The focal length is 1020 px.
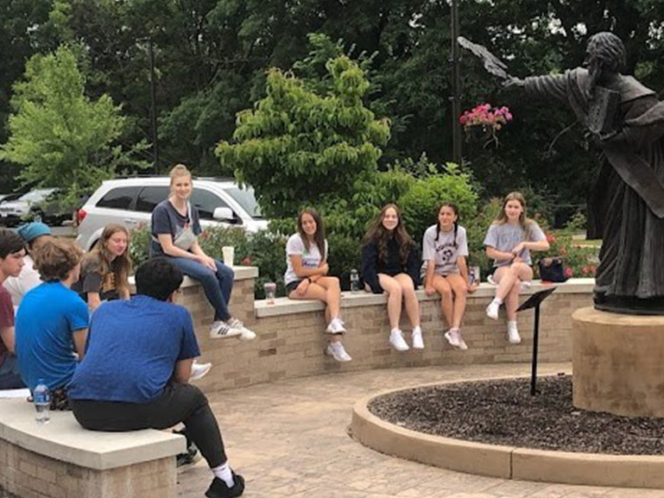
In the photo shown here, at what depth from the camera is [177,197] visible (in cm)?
930

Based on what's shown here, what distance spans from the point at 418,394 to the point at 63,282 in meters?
3.45

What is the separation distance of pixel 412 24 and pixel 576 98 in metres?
27.2

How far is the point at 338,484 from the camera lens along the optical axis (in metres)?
6.40

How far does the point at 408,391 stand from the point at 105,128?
1061 inches

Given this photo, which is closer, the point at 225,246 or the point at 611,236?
the point at 611,236

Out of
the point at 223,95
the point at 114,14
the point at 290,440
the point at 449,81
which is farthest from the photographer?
the point at 114,14

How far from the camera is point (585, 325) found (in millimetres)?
7470

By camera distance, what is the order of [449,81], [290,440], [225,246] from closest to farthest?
1. [290,440]
2. [225,246]
3. [449,81]

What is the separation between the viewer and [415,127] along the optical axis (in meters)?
34.1

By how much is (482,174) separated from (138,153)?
61.8ft

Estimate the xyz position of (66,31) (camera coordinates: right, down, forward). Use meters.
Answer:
(-13.32, -10.94, 50.95)

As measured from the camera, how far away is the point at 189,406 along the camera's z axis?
5.76 meters

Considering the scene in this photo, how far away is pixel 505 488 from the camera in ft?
20.2

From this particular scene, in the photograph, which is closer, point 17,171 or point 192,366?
point 192,366

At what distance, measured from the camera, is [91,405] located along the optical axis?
5.49m

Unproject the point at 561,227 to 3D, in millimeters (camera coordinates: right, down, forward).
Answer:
(7065, -664, 31287)

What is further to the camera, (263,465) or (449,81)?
(449,81)

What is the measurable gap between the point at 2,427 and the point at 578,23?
32.5 m

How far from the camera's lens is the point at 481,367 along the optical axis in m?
10.9

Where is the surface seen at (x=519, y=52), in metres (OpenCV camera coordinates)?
(6.58, -6.92, 35.70)

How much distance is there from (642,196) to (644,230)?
0.91 feet

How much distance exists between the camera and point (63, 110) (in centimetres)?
3303
